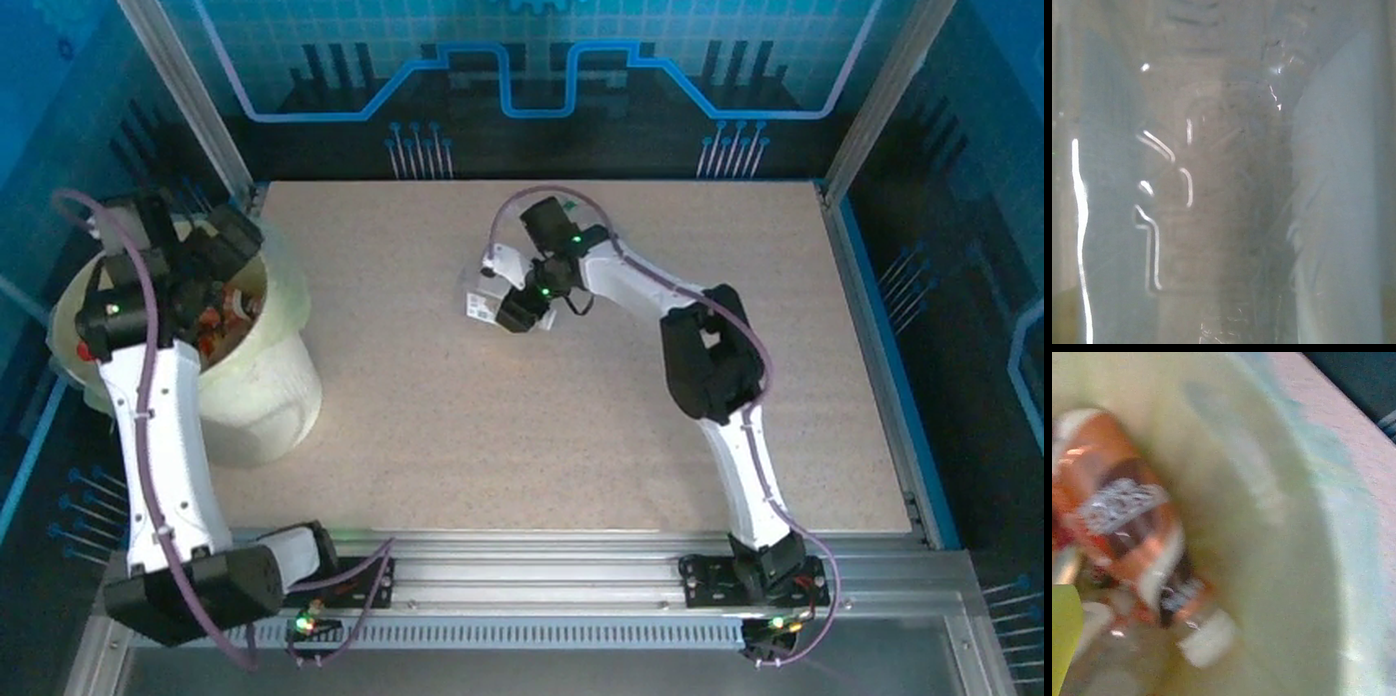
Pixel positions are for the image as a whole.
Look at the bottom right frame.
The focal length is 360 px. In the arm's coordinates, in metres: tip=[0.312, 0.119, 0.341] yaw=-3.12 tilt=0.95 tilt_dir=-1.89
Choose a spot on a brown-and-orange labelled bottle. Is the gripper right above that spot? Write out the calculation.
Brown-and-orange labelled bottle: pixel (1114, 515)
Spot straight below the gripper: (1162, 615)
Offset right in the picture: about -0.034 m
Offset up in the picture: about 0.051 m
Picture right, in the arm's axes = (cos(yaw), sin(yaw)) = (cos(-3.12), sin(-3.12)) = (-1.000, -0.022)
Picture up, in the arm's axes = (-sin(yaw), cos(yaw)) = (0.022, -1.000)
Move = offset right * picture right + offset up * picture up = -0.034 * (-1.000, -0.022) + 0.051 * (0.022, -1.000) = (0.035, -0.050) m
Goal = tip + move = (0.312, 0.119) + (0.035, -0.050) = (0.347, 0.069) m
Distance to move = sqrt(0.035^2 + (-0.050)^2) = 0.061 m
Lined up (within 0.02 m)? 0.061 >= 0.02, so no
